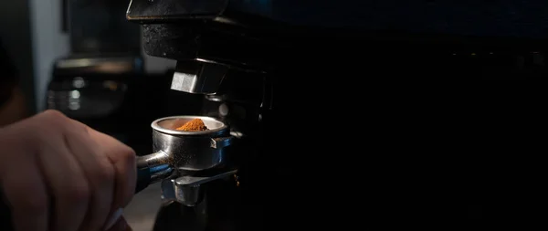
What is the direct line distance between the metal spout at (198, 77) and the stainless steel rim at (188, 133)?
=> roughly 5.0 centimeters
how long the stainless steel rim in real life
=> I make the stainless steel rim about 7.0 centimeters.
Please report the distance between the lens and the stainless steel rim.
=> Its depth is about 54.6 centimeters.
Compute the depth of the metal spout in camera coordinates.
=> I'd say 55.0 centimeters.
